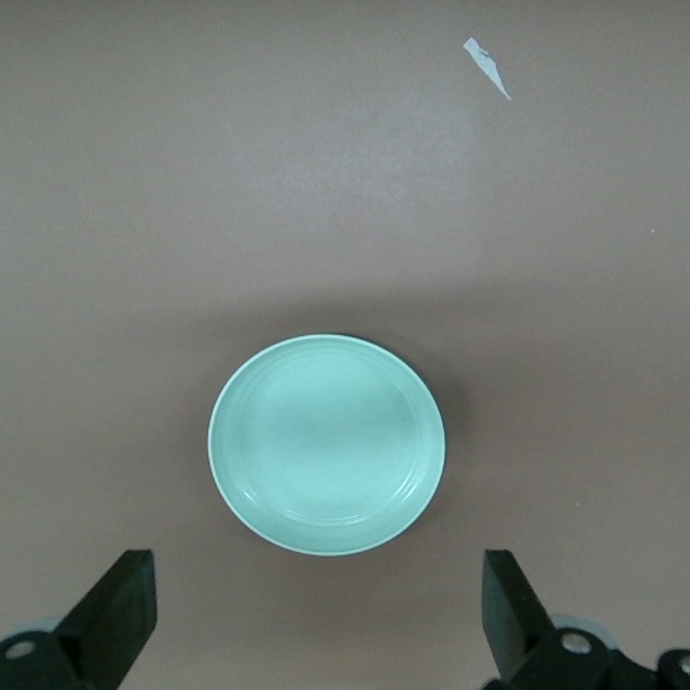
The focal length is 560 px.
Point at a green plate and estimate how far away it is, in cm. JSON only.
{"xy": [327, 437], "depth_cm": 48.1}
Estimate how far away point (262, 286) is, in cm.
45.8
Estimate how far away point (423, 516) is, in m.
0.502
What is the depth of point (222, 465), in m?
0.471
